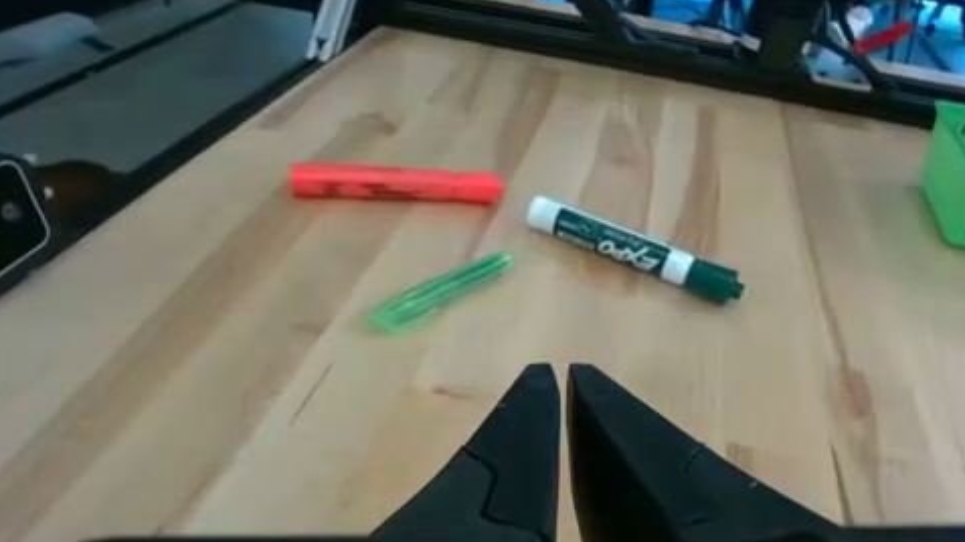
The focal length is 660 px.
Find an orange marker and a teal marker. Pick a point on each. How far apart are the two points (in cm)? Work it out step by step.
Orange marker: pixel (318, 178), depth ≈ 36.4 cm
Teal marker: pixel (632, 249), depth ≈ 34.4 cm
Offset across the image ≈ 17.4 cm
Depth offset = 36.4 - 34.4 = 2.0 cm
Straight-line distance = √(offset across the image² + depth offset²) = √(17.4² + 2.0²) = 17.5 cm
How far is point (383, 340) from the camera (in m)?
0.29
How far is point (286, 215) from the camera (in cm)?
35.7
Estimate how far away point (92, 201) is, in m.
0.34
